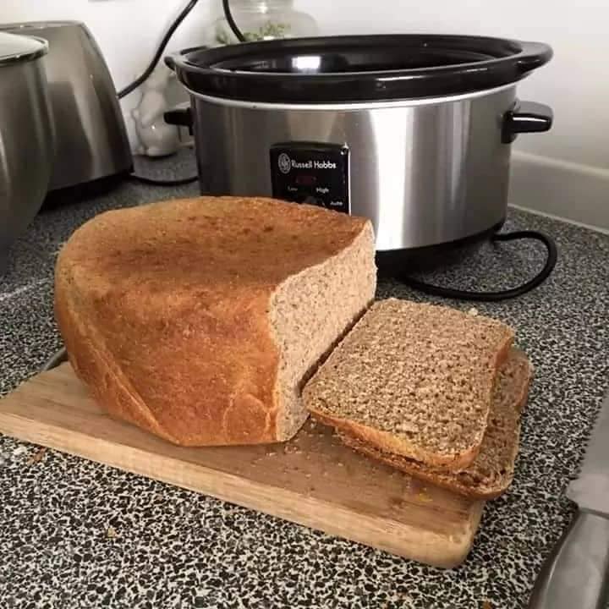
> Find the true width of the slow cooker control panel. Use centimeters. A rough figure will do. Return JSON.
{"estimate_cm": 7}
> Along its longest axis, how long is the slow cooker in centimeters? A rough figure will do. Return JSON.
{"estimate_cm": 34}
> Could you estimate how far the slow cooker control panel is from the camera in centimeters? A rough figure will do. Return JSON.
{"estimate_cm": 108}
